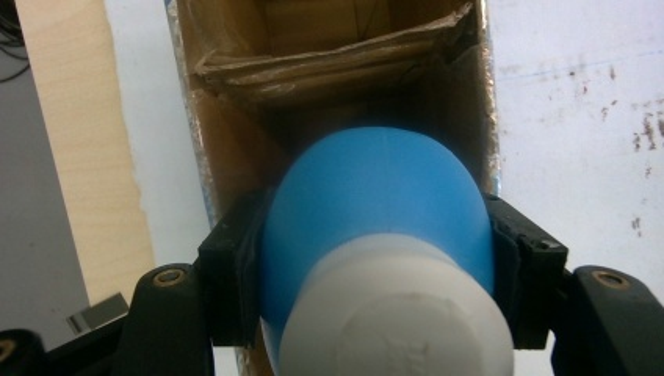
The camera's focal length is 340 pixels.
**How far back from the lens is pixel [18, 160]?
1: 167.6 cm 2: 101.1 cm**
2

**How far back from the lens is pixel [296, 137]?
1: 9.8 cm 2: 27.5 cm 3: 16.4 cm 4: 46.1 cm**
2

**How far back from the lens is pixel [495, 151]?
1: 23.5 cm 2: 48.0 cm 3: 5.7 cm 4: 11.5 cm**
4

**How far back from the lens is pixel [144, 21]?
1: 28.5 cm 2: 141.1 cm 3: 48.5 cm 4: 82.7 cm**
1

**How far back from the lens is pixel [550, 195]?
1: 17.1 cm 2: 28.3 cm**
2

**How far back from the lens is pixel [47, 149]?
1: 16.7 cm 2: 30.3 cm 3: 100.0 cm 4: 55.1 cm**
3

**What's the camera's distance to pixel [263, 110]?
1: 29.4 cm 2: 20.3 cm 3: 14.0 cm**
2

**What's the spatial distance between pixel [47, 149] and pixel [263, 110]?
1: 113.4 cm 2: 182.5 cm**
1

